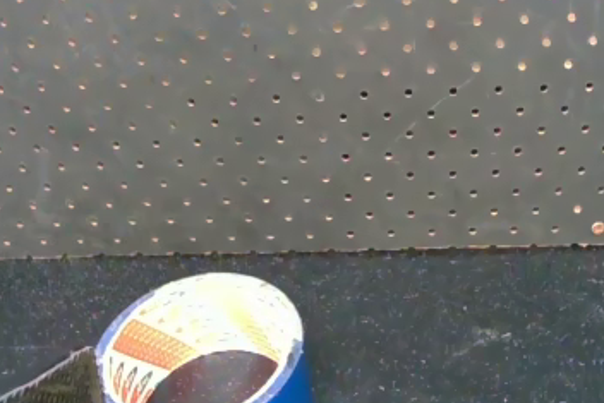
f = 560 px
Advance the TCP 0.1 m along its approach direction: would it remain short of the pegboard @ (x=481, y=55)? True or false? true
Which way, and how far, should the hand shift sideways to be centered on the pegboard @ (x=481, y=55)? 0.065 m right, roughly.
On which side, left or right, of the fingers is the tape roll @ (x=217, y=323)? Confirmed: left.
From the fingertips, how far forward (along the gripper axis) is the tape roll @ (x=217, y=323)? 0.149 m more.
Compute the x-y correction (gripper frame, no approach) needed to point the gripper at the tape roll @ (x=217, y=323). It's 0.077 m left and 0.131 m down.
